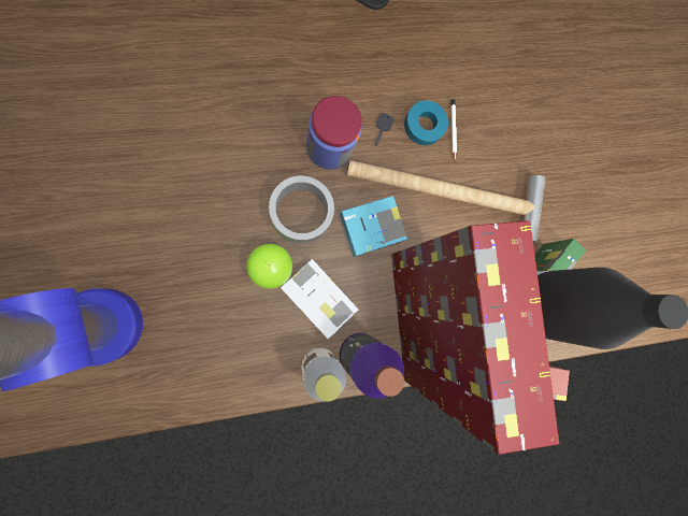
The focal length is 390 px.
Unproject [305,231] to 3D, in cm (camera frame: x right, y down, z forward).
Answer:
(-6.0, -4.1, 61.9)

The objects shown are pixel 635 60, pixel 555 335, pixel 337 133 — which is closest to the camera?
pixel 555 335

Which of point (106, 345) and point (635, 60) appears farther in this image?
point (635, 60)

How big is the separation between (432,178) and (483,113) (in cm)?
16.1

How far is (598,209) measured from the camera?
2.273 feet

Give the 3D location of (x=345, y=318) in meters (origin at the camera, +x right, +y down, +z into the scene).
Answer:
(0.002, 0.091, 0.594)

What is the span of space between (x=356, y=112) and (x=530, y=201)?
333mm

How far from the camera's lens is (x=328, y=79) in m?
0.645

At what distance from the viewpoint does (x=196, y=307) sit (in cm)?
58.8

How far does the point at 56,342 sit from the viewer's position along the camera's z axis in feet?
1.303

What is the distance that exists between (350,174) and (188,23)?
35.0cm

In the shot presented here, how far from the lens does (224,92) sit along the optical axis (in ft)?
2.032

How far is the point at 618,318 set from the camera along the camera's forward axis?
1.240ft

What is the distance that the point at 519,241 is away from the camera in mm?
360

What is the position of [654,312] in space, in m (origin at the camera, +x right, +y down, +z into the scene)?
(0.273, 0.048, 0.347)

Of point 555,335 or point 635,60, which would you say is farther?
point 635,60

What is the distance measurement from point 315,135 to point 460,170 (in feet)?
0.877

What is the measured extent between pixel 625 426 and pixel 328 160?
1.535 m

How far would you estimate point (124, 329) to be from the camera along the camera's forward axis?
21.22 inches

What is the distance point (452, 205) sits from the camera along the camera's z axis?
25.83 inches

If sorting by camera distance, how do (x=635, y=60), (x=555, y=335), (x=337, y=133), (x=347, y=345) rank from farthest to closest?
1. (x=635, y=60)
2. (x=347, y=345)
3. (x=337, y=133)
4. (x=555, y=335)

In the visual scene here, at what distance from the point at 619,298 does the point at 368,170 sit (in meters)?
0.372
